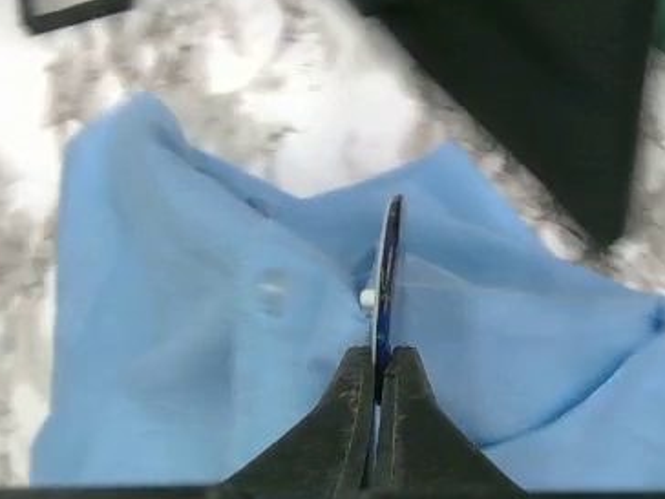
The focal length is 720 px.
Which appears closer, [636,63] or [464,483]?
[464,483]

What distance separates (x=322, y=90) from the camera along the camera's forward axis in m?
0.446

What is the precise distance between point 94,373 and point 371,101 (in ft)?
0.725

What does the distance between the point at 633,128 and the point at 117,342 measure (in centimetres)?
26.6

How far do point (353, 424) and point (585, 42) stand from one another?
0.084m

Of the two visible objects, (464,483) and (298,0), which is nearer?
(464,483)

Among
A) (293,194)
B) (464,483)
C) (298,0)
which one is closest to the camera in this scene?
(464,483)

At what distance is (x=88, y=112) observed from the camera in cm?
46.1

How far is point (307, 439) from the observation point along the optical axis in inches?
3.78

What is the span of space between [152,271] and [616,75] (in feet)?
0.857

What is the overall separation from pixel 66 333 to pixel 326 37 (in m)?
0.238

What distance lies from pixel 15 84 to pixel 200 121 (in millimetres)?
125

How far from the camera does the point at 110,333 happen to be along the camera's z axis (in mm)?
346

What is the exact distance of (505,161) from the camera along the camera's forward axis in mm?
411

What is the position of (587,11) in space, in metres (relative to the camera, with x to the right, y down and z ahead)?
(0.048, -0.044, 0.130)

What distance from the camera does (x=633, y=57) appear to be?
13.4cm

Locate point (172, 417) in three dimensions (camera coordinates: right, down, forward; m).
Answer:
(-0.068, 0.072, 0.314)

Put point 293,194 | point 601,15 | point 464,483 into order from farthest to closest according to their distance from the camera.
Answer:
point 293,194 > point 601,15 > point 464,483

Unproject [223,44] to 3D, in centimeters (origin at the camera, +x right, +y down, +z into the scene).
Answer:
(-6.8, -13.0, 46.9)

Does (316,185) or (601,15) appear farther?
(316,185)

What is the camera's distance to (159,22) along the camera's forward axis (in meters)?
0.483

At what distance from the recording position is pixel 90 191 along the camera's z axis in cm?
38.6

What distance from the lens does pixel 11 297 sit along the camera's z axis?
0.415 metres
